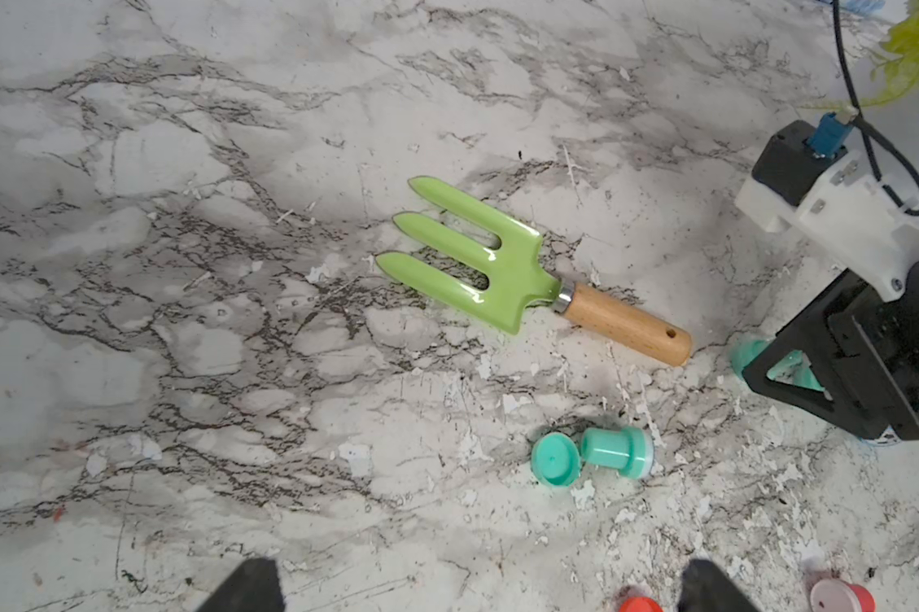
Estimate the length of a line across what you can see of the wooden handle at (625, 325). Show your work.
Real size ~ 7.9 cm
Edge pixels: (571, 300), (689, 354)
Size in pixels = sqrt((689 - 571)**2 + (354 - 300)**2) = 130 px
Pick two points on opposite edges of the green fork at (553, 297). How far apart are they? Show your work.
Real size ~ 18.9 cm
Edge pixels: (394, 218), (682, 362)
Size in pixels = sqrt((682 - 394)**2 + (362 - 218)**2) = 322 px
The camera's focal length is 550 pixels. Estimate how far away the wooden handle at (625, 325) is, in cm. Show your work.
Distance from the camera = focal length * real size / size in pixels = 550 * 7.9 / 130 = 33.4 cm
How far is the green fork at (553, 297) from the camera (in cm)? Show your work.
Distance from the camera = focal length * real size / size in pixels = 550 * 18.9 / 322 = 32.3 cm
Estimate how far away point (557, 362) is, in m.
0.32
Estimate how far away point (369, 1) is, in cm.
36.7
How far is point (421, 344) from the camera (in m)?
0.29
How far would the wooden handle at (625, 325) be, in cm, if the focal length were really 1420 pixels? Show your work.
Distance from the camera = focal length * real size / size in pixels = 1420 * 7.9 / 130 = 86.3 cm
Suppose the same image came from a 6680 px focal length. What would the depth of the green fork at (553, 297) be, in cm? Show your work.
Distance from the camera = focal length * real size / size in pixels = 6680 * 18.9 / 322 = 392.1 cm
